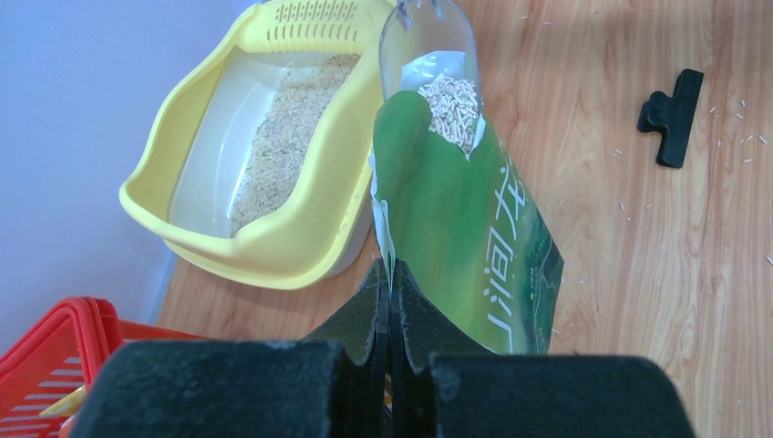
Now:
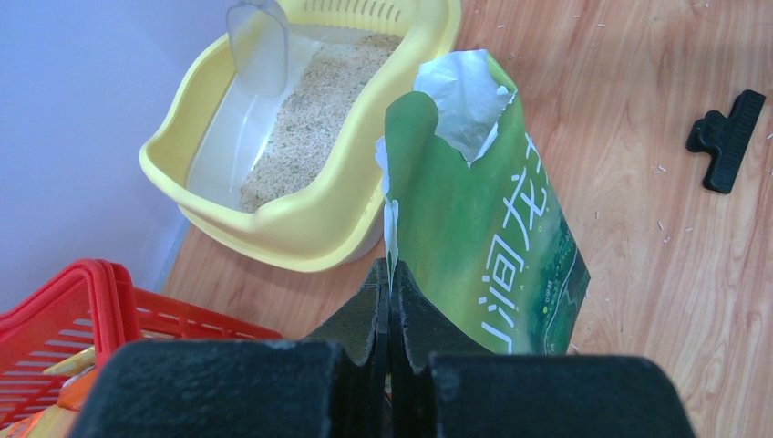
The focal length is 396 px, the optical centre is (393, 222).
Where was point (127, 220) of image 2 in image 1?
[115, 260]
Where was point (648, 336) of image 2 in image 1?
[623, 312]
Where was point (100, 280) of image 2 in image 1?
[85, 316]
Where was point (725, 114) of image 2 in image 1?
[668, 94]
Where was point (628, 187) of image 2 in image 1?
[589, 172]
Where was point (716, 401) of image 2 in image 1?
[692, 366]
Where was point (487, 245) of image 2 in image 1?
moved
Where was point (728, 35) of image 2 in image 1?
[663, 20]
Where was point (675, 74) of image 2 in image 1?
[619, 61]
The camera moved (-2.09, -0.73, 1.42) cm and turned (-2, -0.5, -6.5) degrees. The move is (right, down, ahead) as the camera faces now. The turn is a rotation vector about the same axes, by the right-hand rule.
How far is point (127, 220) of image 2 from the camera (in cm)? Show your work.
Match in image 1: (115, 260)
Lens distortion: small
Corrected for the turn = (115, 260) rotated by (2, 0.5, 6.5) degrees = (119, 215)
Parallax in x = 119 - 127 = -8 px, too small to triangulate
Depth by eye ≈ 53.4 cm
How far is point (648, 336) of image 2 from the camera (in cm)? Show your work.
Match in image 1: (623, 312)
Lens distortion: small
Corrected for the turn = (623, 312) rotated by (2, 0.5, 6.5) degrees = (615, 323)
Parallax in x = 615 - 648 = -33 px
Pixels from centre = 615 - 393 = 222 px
Depth = (focal length × move right - pixels from centre × move ahead) / parallax = (396 × (-2.09) - 222 × 1.42) / (-33) = (-827.64 - 315.24) / (-33) = -1142.88 / (-33) = 34.6 cm
